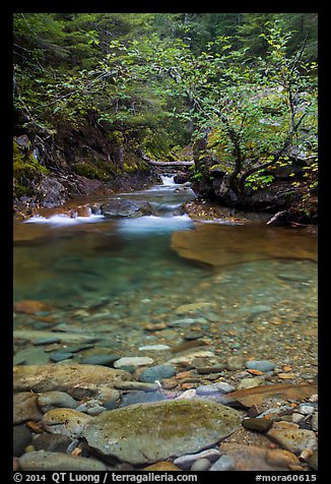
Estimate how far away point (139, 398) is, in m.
2.236
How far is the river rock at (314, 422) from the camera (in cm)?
191.3
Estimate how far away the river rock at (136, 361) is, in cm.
269.1
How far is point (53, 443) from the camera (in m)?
1.805
